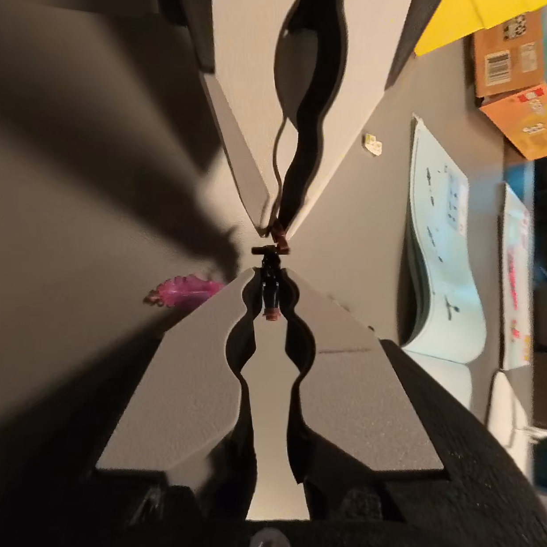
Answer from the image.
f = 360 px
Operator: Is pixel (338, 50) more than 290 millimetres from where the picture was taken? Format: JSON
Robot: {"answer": false}
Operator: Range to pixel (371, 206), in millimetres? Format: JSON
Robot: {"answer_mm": 243}
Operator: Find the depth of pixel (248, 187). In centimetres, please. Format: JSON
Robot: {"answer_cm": 13.4}
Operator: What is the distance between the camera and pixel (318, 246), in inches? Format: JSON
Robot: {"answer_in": 7.8}
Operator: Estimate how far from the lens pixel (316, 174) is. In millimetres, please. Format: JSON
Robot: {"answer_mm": 134}
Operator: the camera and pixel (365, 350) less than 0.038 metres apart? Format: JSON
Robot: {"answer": false}
